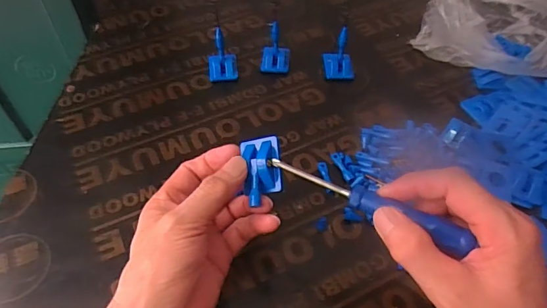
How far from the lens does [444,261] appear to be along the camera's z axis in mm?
255

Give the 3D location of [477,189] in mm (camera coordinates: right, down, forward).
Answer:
(128, 22, 264)

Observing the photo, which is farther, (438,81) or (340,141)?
(438,81)

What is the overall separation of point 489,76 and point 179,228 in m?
0.446

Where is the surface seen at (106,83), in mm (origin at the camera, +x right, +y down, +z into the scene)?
(-204, -87, 516)

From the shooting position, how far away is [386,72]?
21.25 inches

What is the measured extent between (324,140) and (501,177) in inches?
7.28

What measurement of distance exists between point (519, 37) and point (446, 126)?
0.711ft

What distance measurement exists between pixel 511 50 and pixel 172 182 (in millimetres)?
483

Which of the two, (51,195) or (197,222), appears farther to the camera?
(51,195)

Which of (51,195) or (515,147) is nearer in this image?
(51,195)

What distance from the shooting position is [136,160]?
447 millimetres

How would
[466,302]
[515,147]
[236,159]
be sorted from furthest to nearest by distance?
[515,147], [236,159], [466,302]

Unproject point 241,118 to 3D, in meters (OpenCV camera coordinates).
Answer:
(-0.037, -0.041, 0.486)

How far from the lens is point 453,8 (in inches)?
19.24

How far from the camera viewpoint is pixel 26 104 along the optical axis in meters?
0.822

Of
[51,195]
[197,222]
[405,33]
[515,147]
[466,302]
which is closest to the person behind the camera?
[466,302]

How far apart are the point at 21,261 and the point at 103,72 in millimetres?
252

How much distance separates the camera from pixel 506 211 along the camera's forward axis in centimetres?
25.6

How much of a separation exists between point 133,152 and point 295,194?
17.9 centimetres

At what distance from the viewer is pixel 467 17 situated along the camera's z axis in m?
0.548

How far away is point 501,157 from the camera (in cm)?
44.9

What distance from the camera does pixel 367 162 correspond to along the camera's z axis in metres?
0.446
